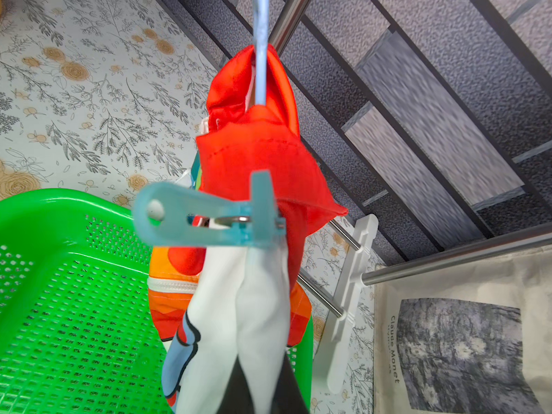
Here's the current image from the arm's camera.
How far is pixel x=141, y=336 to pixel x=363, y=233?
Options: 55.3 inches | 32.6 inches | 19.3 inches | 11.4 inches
19.3 inches
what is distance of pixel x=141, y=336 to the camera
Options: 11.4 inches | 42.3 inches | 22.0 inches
11.4 inches
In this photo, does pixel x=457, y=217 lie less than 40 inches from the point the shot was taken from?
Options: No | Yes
Yes
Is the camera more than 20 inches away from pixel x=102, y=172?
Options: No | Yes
No
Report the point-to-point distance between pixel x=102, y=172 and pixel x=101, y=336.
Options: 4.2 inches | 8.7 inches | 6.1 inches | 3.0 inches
8.7 inches
